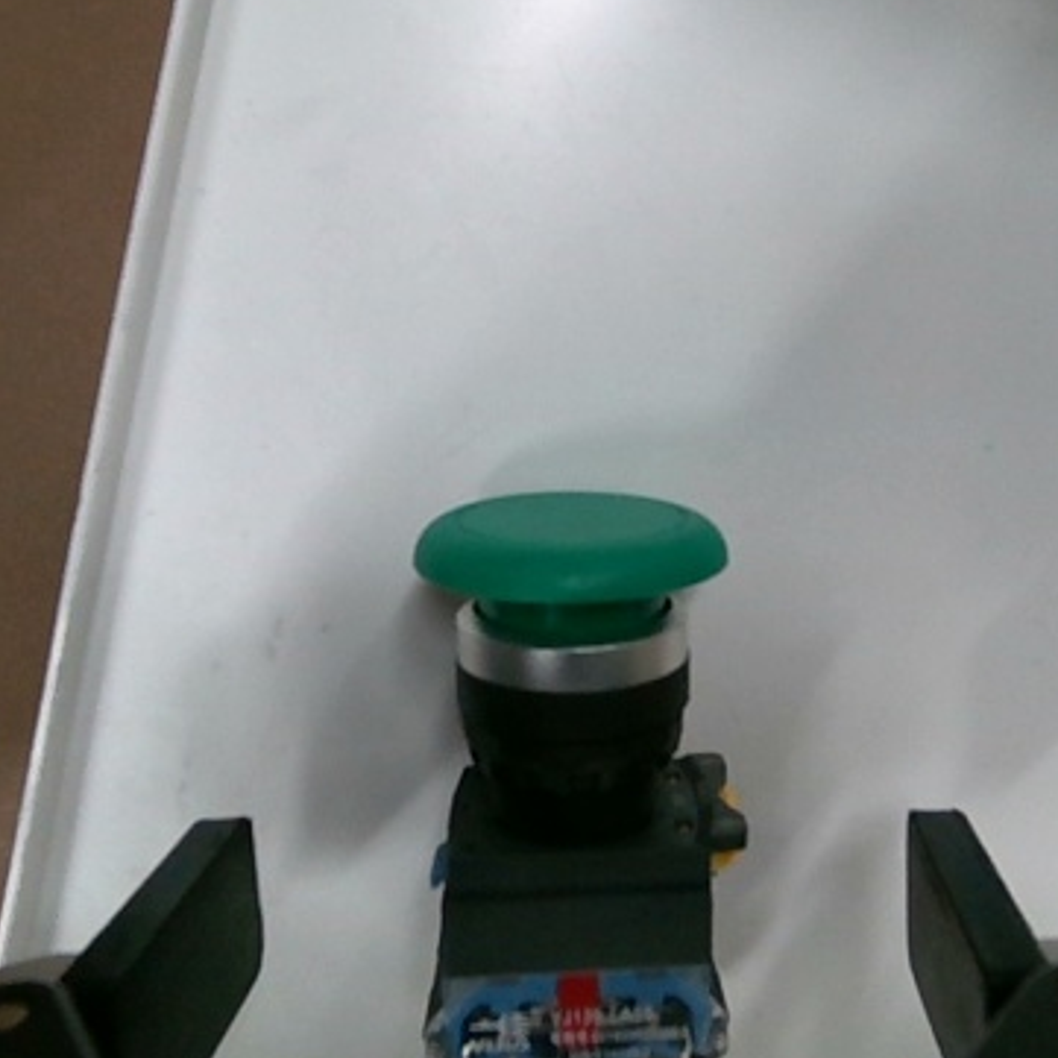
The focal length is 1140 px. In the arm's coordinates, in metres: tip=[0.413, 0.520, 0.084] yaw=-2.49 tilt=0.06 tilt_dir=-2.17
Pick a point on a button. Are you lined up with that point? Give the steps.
Button: pixel (570, 804)
Spot straight below the gripper: (582, 839)
Offset right in the image ≈ -0.001 m
Offset up in the image ≈ 0.005 m
Image right, in the arm's axes = (cos(yaw), sin(yaw)) = (cos(-2.49), sin(-2.49)) = (-0.795, -0.606)
Image up, in the arm's axes = (-sin(yaw), cos(yaw)) = (0.606, -0.795)
Move = offset right * image right + offset up * image up = -0.001 * (-0.795, -0.606) + 0.005 * (0.606, -0.795) = (0.004, -0.003) m
New position = tip + move = (0.413, 0.520) + (0.004, -0.003) = (0.417, 0.517) m
Distance to move = sqrt(0.004^2 + (-0.003)^2) = 0.005 m
Lined up (within 0.02 m)? 0.005 < 0.02, so yes
